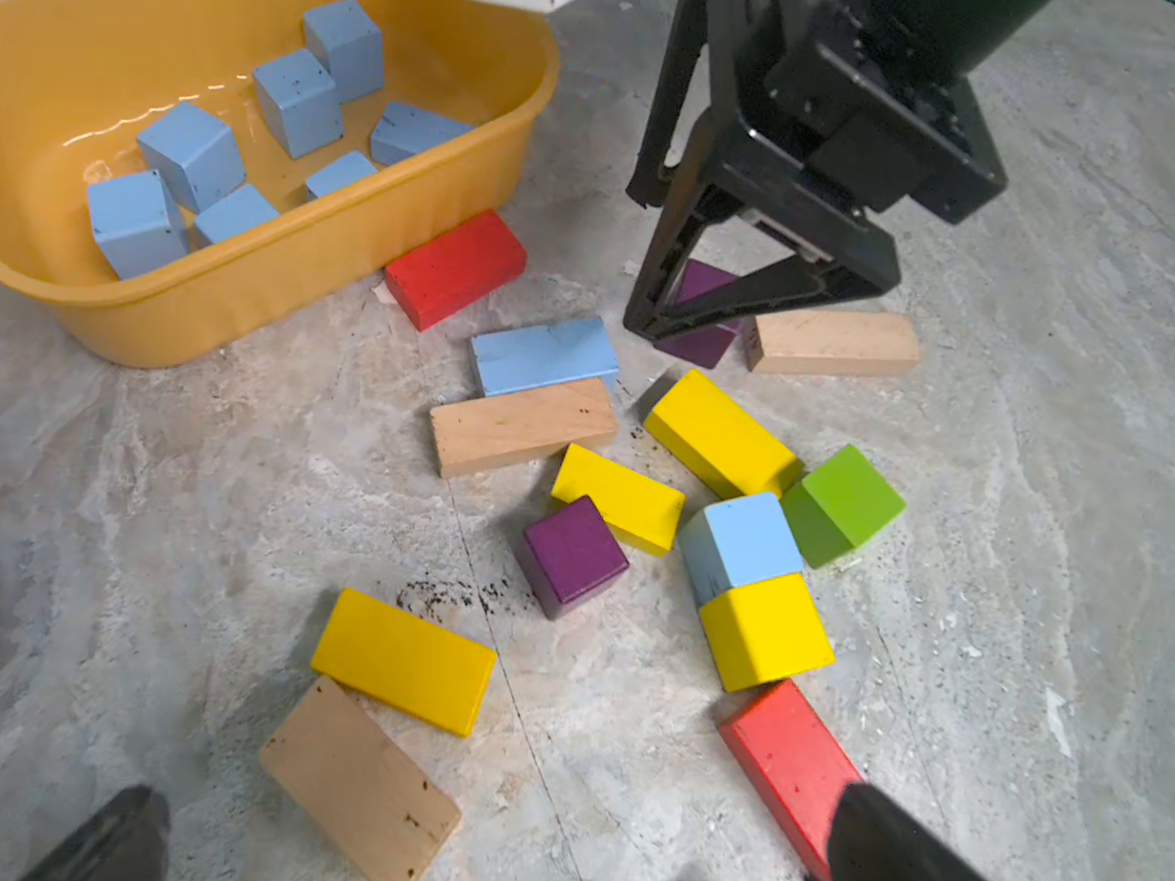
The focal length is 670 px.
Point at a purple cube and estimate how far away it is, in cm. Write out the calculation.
Position in the image: (571, 559)
Opposite edges: (545, 518), (592, 595)
Size in pixels = √((592 − 545)² + (595 − 518)²) = 90 px
True size ≈ 3.0 cm
Depth = focal length × true size / size in pixels = 670 × 3.0 / 90 = 22.3 cm
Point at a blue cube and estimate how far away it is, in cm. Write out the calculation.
Position in the image: (294, 81)
Opposite edges: (264, 117), (335, 89)
Size in pixels = √((335 − 264)² + (117 − 89)²) = 76 px
True size ≈ 3.7 cm
Depth = focal length × true size / size in pixels = 670 × 3.7 / 76 = 32.6 cm
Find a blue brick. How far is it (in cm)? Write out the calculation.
Position in the image: (557, 353)
Opposite edges: (476, 360), (614, 353)
Size in pixels = √((614 − 476)² + (360 − 353)²) = 138 px
True size ≈ 6.1 cm
Depth = focal length × true size / size in pixels = 670 × 6.1 / 138 = 29.6 cm
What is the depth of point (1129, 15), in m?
0.456
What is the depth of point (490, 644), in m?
0.251
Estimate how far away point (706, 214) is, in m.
0.180
